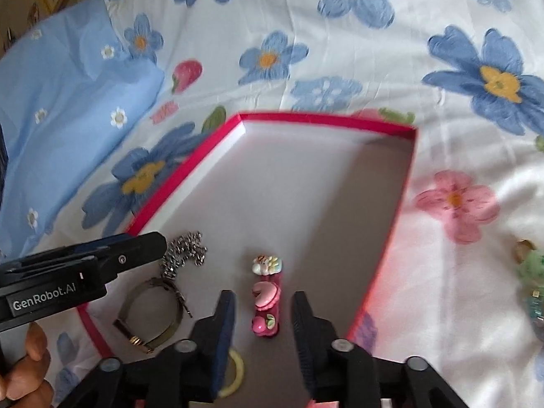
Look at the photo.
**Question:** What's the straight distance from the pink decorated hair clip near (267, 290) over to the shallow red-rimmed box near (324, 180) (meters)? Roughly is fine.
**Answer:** Around 0.11 meters, point to point.

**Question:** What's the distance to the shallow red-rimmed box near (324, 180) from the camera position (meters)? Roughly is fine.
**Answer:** I'd say 0.21 meters.

